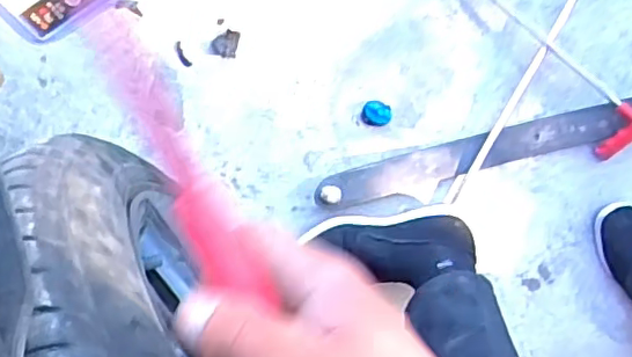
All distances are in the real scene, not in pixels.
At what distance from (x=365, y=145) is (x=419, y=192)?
106mm

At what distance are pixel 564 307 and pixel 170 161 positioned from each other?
0.634m

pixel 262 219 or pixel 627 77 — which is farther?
pixel 627 77

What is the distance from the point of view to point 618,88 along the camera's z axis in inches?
42.56

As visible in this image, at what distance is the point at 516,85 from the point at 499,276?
289mm

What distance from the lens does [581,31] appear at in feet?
3.455

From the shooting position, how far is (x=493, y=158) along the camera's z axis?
1.019 m

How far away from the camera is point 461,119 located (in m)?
1.008

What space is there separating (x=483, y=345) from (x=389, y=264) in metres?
0.212

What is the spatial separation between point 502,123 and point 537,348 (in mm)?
350

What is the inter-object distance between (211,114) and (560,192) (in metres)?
0.542

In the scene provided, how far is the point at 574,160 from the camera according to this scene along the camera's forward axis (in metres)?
1.037

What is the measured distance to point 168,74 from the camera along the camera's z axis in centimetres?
96.8

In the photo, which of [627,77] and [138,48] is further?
[627,77]

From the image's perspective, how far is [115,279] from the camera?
40.1cm

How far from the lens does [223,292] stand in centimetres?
25.6

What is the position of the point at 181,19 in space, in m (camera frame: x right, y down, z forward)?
(-0.193, -0.228, 0.969)

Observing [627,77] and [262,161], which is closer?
[262,161]

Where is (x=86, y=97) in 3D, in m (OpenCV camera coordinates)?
(-0.326, -0.114, 0.959)

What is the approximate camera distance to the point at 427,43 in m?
1.012

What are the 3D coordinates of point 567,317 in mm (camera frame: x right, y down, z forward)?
(388, 213, 1044)
